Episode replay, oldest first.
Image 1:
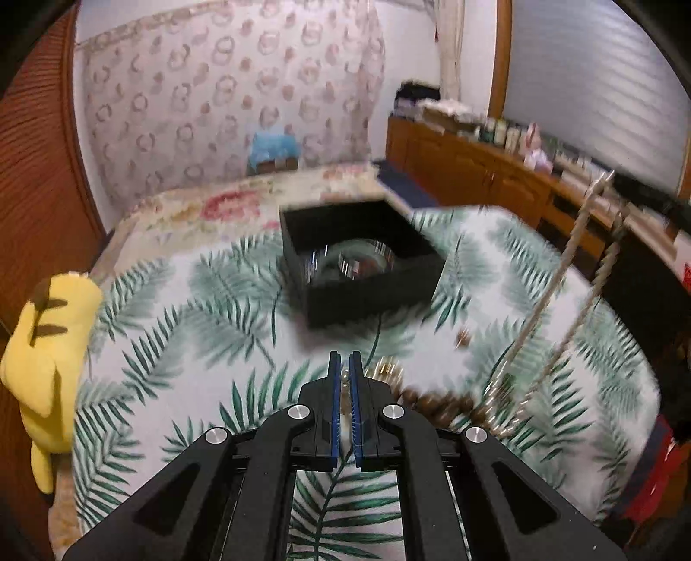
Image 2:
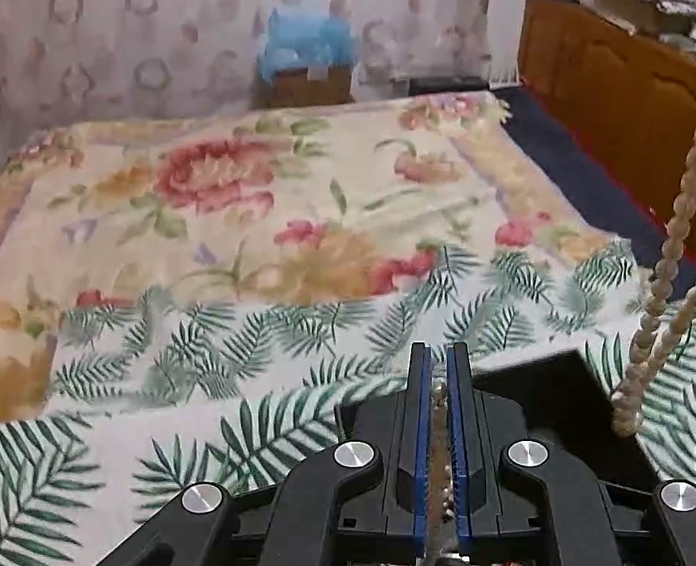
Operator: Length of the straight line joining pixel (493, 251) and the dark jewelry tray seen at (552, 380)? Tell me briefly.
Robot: About 60 cm.
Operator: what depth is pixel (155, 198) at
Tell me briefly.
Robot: 95 cm or so.
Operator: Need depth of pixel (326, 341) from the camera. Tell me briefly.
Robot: Pixel (326, 341) sits about 67 cm away.
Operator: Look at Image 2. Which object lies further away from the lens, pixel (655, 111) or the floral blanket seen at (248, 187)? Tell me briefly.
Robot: Pixel (655, 111) is further.
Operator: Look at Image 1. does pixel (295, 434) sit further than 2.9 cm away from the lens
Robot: yep
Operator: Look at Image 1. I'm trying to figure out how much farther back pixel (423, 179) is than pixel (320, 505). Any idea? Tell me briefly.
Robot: It's 167 cm deeper.
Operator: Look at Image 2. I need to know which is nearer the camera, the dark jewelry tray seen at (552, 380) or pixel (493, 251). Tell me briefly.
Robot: It looks like the dark jewelry tray seen at (552, 380) is nearer.
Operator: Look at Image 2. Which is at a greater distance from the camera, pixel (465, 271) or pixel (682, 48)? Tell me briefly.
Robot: The farther one is pixel (682, 48).
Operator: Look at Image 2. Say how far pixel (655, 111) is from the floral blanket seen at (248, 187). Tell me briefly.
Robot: Around 129 cm.
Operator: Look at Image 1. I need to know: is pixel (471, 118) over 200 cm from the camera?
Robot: nope
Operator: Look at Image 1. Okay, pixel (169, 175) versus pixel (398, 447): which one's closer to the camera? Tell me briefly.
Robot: Pixel (398, 447) is closer to the camera.
